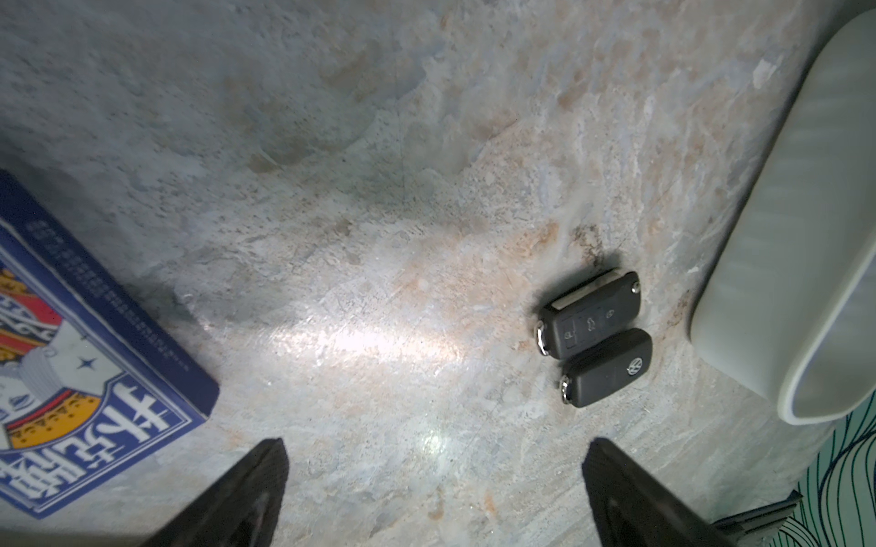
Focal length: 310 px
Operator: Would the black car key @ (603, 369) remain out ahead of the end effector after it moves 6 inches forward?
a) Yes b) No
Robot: b)
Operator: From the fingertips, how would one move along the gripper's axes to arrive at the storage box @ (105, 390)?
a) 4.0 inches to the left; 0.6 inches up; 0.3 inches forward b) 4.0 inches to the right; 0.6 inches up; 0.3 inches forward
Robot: a)
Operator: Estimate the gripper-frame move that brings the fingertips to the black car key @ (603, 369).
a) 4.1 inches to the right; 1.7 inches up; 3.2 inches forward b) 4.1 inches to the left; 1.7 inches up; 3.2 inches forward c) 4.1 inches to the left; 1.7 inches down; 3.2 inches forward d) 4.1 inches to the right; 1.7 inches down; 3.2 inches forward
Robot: d)
